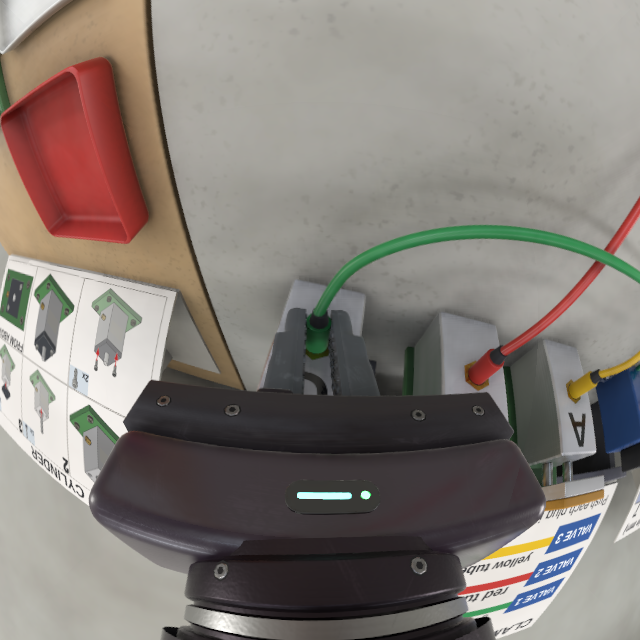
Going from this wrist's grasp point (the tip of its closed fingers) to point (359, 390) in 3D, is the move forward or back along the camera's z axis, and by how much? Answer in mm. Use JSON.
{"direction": "back", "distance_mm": 67}

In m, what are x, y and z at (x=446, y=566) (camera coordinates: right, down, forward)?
(0.022, 0.044, 0.032)

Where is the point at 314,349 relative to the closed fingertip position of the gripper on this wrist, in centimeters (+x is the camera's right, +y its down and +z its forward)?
(-0.2, 1.5, -0.3)

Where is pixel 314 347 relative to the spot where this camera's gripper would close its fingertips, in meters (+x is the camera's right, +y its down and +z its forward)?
(-0.002, 0.013, -0.005)

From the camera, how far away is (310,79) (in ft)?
0.294

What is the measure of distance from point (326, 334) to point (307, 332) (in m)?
0.010

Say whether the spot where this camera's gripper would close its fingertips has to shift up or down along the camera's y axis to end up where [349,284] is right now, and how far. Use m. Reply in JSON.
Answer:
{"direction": "up", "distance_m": 0.027}

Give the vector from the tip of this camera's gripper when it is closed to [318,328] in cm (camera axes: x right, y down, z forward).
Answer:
(0.1, 0.2, -1.8)

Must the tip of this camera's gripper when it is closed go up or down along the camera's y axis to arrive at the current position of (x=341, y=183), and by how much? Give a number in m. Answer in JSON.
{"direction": "up", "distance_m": 0.073}

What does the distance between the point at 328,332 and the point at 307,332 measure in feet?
0.038

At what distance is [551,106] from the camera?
0.066m

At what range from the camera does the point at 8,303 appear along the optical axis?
244 millimetres

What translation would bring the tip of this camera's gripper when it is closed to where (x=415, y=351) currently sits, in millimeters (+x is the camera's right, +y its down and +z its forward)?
(84, 25, 66)

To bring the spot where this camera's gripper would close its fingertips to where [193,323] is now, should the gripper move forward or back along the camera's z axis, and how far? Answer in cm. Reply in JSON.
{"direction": "forward", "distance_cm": 11.8}

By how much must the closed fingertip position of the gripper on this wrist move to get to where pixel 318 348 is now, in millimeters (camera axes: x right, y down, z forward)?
(1, 14, -5)

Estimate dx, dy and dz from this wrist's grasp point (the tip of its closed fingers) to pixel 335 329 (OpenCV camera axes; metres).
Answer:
(0.009, 0.002, -0.025)

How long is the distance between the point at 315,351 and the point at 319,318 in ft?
0.097

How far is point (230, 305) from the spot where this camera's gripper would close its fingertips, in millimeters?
115

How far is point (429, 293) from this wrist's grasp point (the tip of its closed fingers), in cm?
8.3

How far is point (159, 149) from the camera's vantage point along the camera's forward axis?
12.5cm
